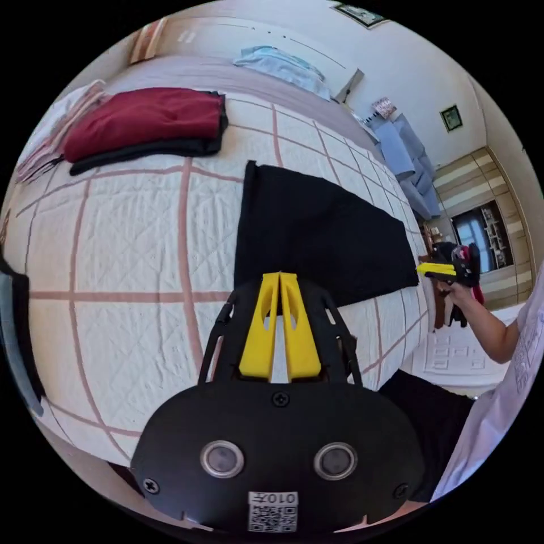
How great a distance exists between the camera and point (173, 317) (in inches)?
6.67

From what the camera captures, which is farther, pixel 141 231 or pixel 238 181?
pixel 238 181

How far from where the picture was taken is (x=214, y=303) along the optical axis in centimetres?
19.5

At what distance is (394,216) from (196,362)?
2.663 ft

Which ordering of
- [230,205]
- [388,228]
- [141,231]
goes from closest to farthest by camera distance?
[141,231]
[230,205]
[388,228]

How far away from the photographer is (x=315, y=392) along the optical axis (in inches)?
1.88

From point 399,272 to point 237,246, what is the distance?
49.8 cm

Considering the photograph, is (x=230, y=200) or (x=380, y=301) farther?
(x=380, y=301)

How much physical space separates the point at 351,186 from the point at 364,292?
33.3 centimetres

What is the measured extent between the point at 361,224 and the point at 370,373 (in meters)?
0.38

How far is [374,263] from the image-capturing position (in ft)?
1.17

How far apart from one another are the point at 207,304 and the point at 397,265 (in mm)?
532

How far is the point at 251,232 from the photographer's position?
0.720ft

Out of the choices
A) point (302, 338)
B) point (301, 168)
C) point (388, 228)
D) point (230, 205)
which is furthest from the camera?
point (388, 228)

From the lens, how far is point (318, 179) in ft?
1.01

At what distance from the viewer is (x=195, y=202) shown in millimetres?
205

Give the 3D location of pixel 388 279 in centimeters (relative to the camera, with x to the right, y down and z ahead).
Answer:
(32.2, 0.4, 37.8)

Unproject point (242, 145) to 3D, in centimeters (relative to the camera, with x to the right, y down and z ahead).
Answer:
(-6.6, -28.1, 26.7)

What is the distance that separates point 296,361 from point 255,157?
14.07 inches

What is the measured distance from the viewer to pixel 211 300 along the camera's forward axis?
194 millimetres

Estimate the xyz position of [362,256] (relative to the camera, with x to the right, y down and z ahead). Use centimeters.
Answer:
(20.8, -4.8, 33.7)

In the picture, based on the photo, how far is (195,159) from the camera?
0.697ft

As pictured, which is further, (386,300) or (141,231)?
(386,300)
